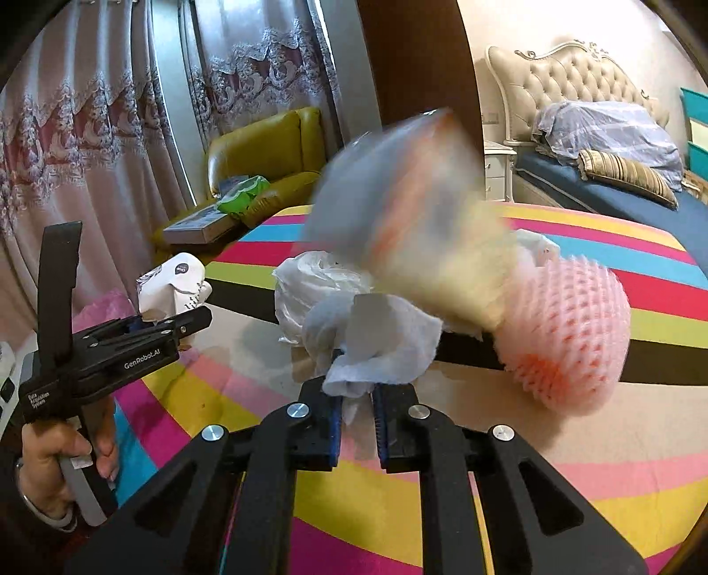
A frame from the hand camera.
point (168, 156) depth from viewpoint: 1229mm.
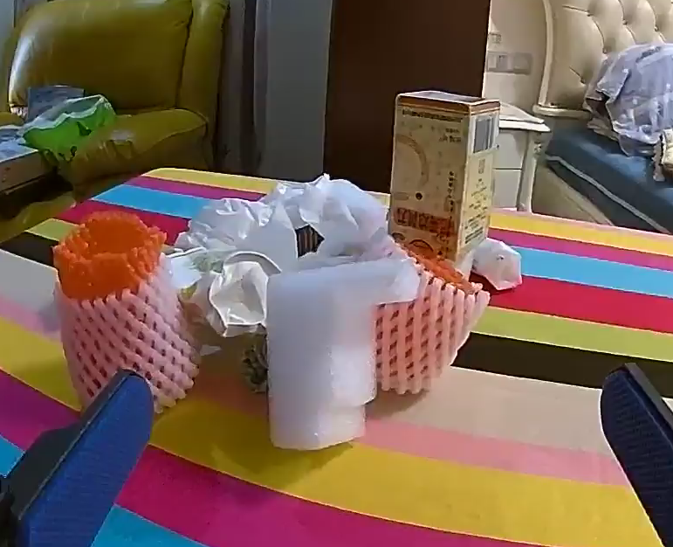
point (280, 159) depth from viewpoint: 1817mm.
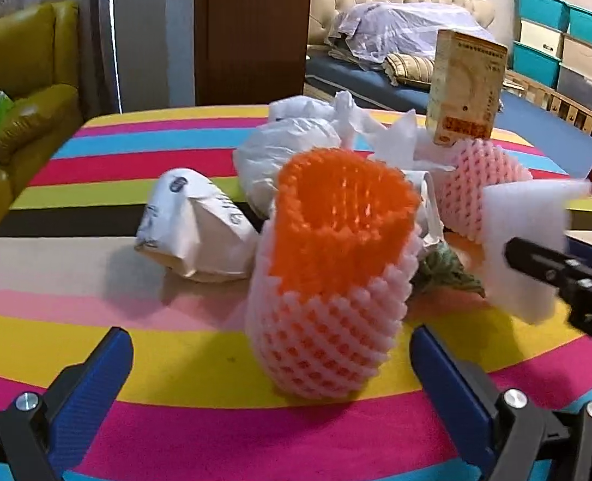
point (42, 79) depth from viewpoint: 964mm.
